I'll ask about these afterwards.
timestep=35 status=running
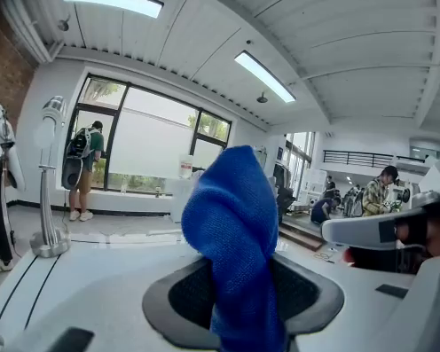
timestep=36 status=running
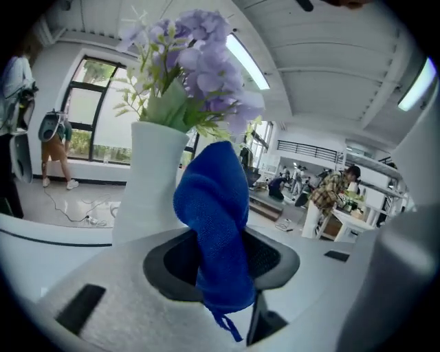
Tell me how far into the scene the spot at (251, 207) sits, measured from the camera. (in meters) In this image, the depth of the spot at (251, 207) is roughly 2.44 m.
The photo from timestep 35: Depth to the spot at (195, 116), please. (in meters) The depth of the spot at (195, 116) is 3.17 m.
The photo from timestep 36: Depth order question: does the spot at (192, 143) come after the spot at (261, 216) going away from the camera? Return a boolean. True
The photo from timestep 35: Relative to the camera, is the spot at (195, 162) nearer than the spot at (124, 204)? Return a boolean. False
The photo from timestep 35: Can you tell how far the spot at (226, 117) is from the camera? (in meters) The spot at (226, 117) has a depth from the camera of 3.45 m.
